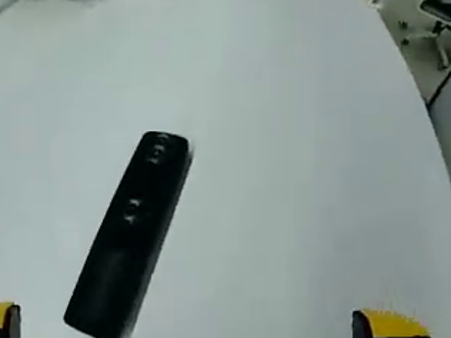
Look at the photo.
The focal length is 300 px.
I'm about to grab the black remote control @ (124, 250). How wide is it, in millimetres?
About 40 mm.
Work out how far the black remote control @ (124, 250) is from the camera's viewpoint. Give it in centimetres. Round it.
About 17 cm.
